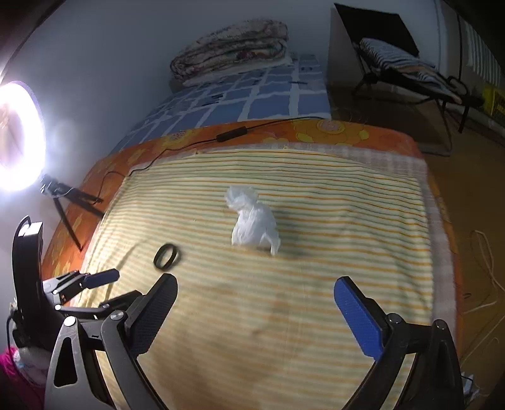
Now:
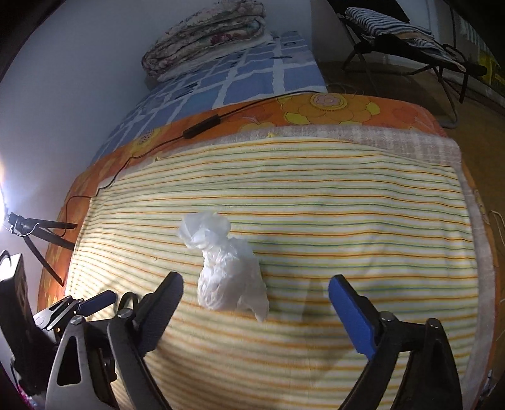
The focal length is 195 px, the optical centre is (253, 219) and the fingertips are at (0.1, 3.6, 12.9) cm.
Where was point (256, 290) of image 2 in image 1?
[273, 232]
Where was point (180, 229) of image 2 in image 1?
[226, 194]
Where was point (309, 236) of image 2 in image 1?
[305, 209]
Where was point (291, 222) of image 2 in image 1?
[295, 201]
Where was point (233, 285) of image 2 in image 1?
[259, 227]
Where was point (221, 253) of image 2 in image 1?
[253, 209]
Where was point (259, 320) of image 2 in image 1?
[273, 253]
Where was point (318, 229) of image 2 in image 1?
[312, 206]
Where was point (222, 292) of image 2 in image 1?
[253, 230]
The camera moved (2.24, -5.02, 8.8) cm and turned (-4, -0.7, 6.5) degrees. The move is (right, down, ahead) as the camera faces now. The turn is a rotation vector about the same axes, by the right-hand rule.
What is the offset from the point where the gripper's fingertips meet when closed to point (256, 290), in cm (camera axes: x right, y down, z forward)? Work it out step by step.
Same point in image 1: (273, 232)
Lens distortion: small
With the camera's turn undone = (273, 232) rotated by (4, 0.7, -6.5) degrees = (276, 216)
Parallax in y = 216 − 290 = -74 px
Pixels from centre = 216 − 219 = -3 px
Depth = (focal length × move down − pixels from centre × move ahead) ÷ parallax = (195 × (-5.02) − (-3) × 8.8) ÷ (-74) = (-978.9 − (-26.4)) ÷ (-74) = -952.5 ÷ (-74) = 12.9 cm
Right of the camera ≈ 0.2 cm
Down from the camera ≈ 4.9 cm
From the fingertips = (right, down, depth) − fingertips = (0.2, 4.9, 12.9) − (0.1, 3.6, 12.9) = (0.1, 1.3, 0.0) cm
Between the fingers? maybe
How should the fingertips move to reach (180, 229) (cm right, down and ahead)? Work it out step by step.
Same point in image 1: (226, 194)
Lens distortion: small
With the camera's turn undone = (226, 194) rotated by (4, 0.7, -6.5) degrees = (225, 183)
Parallax in y = 183 − 229 = -46 px
Pixels from centre = 183 − 219 = -36 px
Depth = (focal length × move down − pixels from centre × move ahead) ÷ parallax = (195 × (-5.02) − (-36) × 8.8) ÷ (-46) = (-978.9 − (-316.8)) ÷ (-46) = -662.1 ÷ (-46) = 14.4 cm
Right of the camera ≈ -5.8 cm
Down from the camera ≈ 0.8 cm
From the fingertips = (right, down, depth) − fingertips = (-5.8, 0.8, 14.4) − (0.1, 3.6, 12.9) = (-5.9, -2.8, 1.5) cm
Between the fingers? no
